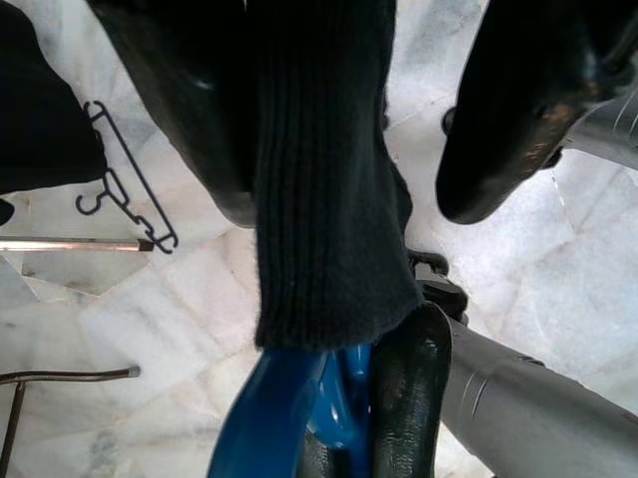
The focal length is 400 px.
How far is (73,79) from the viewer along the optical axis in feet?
2.679

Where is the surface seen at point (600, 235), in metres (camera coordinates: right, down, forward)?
(0.585, -0.019, 0.819)

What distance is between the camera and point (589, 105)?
0.203ft

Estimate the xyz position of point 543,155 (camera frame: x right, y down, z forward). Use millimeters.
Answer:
(38, -15, 67)

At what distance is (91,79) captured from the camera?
2.668 feet

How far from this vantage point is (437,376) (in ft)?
0.327

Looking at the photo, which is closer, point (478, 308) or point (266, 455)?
point (266, 455)

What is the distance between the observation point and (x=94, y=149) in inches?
31.36

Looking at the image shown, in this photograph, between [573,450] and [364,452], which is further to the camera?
[573,450]

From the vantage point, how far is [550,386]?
0.265 metres

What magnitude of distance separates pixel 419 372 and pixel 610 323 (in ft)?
3.224

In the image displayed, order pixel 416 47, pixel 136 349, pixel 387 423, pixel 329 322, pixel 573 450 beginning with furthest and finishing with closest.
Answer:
pixel 136 349 → pixel 416 47 → pixel 573 450 → pixel 387 423 → pixel 329 322

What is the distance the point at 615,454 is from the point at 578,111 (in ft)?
0.779

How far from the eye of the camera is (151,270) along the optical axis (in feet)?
2.899

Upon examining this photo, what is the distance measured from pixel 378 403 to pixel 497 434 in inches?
8.78

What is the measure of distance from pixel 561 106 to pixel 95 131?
3.098ft

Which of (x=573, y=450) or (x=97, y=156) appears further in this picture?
(x=97, y=156)

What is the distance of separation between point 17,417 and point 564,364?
1240mm

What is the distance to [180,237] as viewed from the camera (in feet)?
2.831

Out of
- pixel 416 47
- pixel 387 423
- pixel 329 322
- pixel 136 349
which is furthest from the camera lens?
pixel 136 349

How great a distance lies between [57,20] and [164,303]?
627 millimetres

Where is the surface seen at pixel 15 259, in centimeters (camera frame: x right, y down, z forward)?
(-69.3, 3.3, 89.4)

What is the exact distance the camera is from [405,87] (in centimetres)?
76.4
